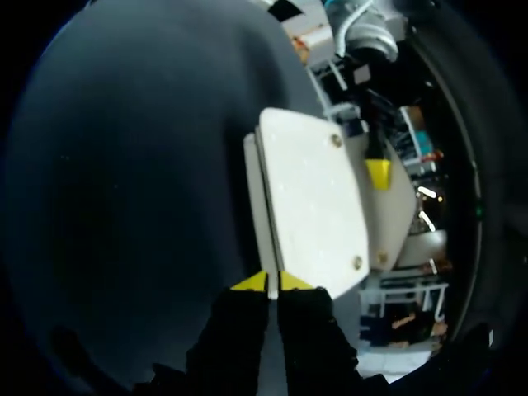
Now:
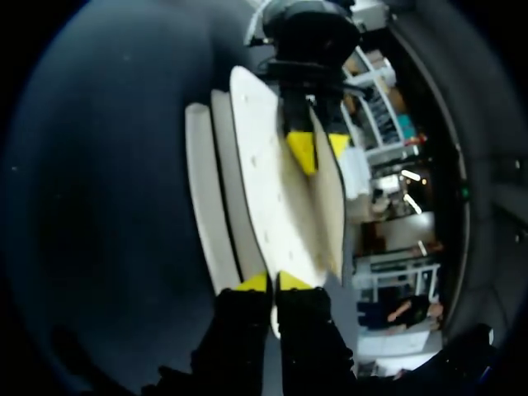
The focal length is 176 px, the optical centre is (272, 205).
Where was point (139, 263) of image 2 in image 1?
[180, 246]
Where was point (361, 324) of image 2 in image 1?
[365, 338]
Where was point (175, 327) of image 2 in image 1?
[199, 301]
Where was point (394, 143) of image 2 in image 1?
[412, 158]
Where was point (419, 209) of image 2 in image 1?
[433, 226]
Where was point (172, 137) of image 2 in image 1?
[211, 150]
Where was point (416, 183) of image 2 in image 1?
[432, 200]
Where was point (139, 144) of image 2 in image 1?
[184, 154]
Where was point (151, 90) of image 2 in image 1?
[192, 107]
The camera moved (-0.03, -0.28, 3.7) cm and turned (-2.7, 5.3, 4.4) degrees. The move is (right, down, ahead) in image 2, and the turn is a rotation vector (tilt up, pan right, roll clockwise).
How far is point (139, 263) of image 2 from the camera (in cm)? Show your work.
Match in image 1: (180, 246)
Lens distortion: too large to triangulate
Estimated depth ≈ 8.3 cm
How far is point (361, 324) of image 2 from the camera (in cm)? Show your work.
Match in image 1: (365, 338)
Lens distortion: too large to triangulate
Estimated depth ≈ 196.7 cm
